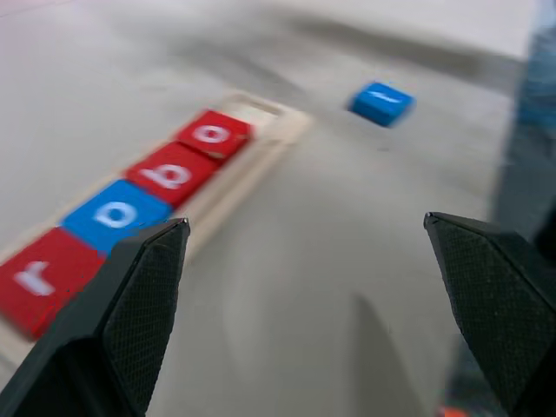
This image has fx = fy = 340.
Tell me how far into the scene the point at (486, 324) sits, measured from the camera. Roughly 7.3 centimeters.
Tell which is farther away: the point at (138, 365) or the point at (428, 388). The point at (428, 388).
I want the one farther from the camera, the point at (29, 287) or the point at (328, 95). The point at (328, 95).
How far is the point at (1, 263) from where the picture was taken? Roughly 12.3 centimeters.
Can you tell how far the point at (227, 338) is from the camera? Roughly 11.8 centimeters.
